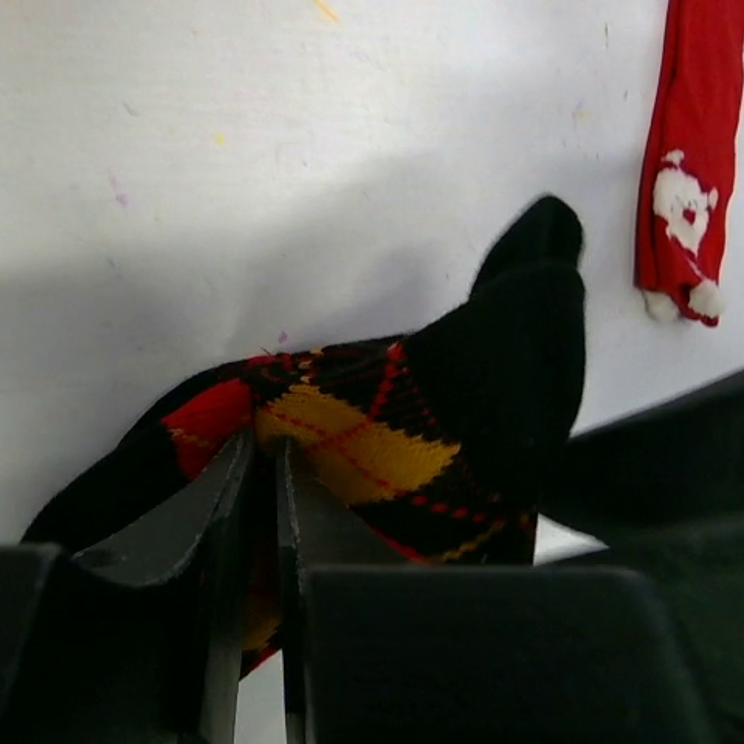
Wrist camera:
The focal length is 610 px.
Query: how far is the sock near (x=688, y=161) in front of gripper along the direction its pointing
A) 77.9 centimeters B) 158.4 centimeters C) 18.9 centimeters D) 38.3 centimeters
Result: C)
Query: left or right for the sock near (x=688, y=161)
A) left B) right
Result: B)
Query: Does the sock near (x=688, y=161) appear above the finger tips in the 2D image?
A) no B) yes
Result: B)
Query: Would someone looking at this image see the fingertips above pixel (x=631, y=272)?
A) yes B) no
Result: B)
